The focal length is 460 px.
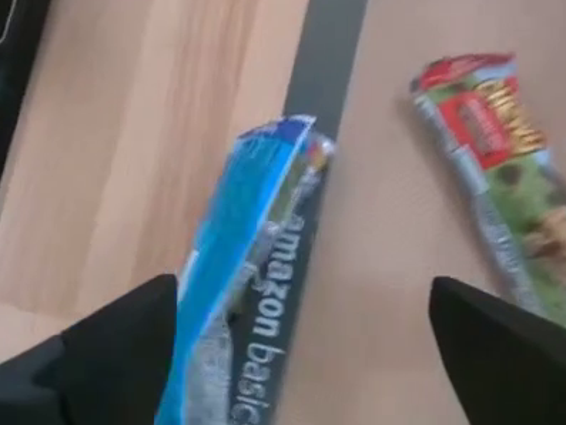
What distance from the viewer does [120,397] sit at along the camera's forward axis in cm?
7.2

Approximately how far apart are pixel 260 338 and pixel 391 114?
0.376ft

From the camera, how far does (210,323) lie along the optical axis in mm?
183

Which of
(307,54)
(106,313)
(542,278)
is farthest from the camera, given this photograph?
(307,54)

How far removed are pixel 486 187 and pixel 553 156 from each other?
0.034 m

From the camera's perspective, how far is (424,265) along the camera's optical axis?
8.06 inches

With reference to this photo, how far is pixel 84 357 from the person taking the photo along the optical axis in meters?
0.065

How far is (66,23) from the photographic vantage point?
0.214 metres

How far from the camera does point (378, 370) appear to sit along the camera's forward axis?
0.201 metres

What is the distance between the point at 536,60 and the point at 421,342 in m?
0.130

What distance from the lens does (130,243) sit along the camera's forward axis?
211 mm

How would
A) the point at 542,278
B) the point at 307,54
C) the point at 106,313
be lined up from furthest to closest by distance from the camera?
the point at 307,54, the point at 542,278, the point at 106,313

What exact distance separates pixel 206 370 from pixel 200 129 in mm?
104

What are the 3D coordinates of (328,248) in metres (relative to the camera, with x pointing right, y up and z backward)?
(0.021, -0.017, -0.209)

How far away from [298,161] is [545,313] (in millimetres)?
115

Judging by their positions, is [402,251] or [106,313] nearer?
[106,313]

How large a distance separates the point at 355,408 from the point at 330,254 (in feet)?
0.225

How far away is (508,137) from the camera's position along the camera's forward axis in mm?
186

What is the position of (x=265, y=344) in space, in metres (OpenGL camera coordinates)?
(-0.008, -0.059, -0.204)

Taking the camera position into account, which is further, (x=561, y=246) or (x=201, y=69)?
(x=201, y=69)

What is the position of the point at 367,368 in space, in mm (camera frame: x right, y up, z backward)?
(37, -69, -201)

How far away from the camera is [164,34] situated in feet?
0.687
